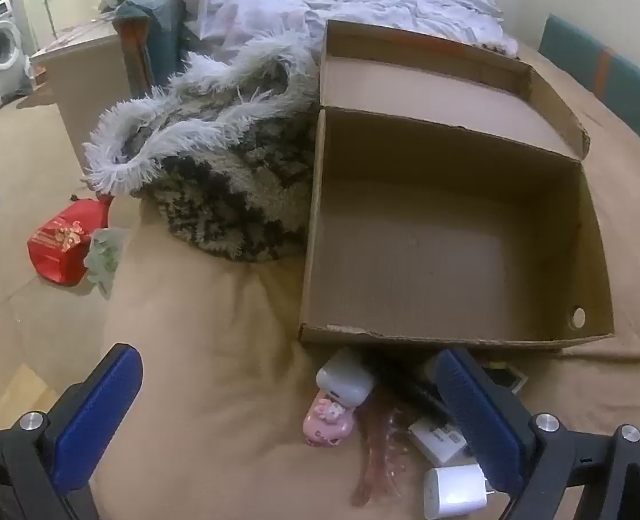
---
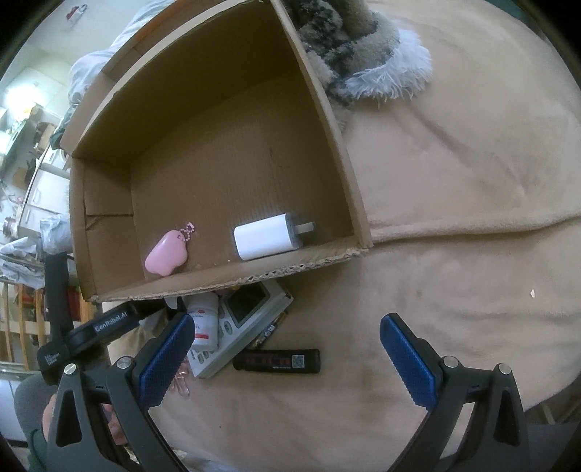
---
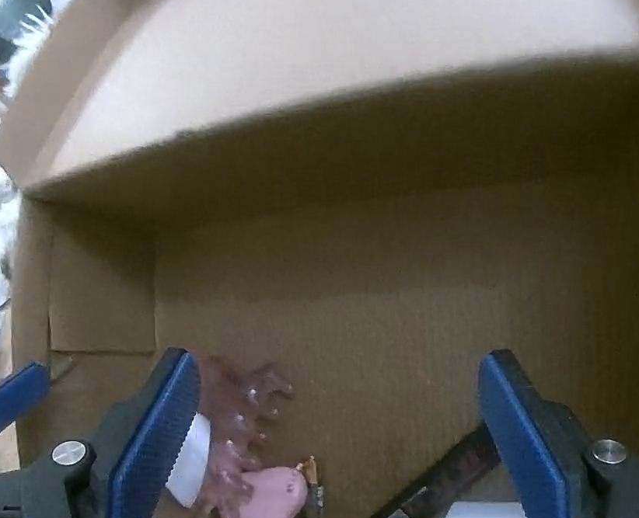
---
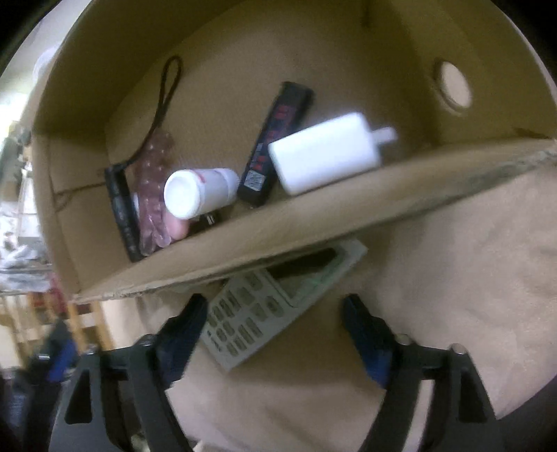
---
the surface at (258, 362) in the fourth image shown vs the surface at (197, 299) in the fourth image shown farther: The surface at (258, 362) in the fourth image shown
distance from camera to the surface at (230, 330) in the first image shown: 286 millimeters
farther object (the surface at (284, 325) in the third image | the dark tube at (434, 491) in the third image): The surface at (284, 325) in the third image
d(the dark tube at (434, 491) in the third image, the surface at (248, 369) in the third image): 116 millimeters
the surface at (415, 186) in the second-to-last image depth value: 211 millimeters
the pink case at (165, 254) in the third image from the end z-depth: 207 millimeters
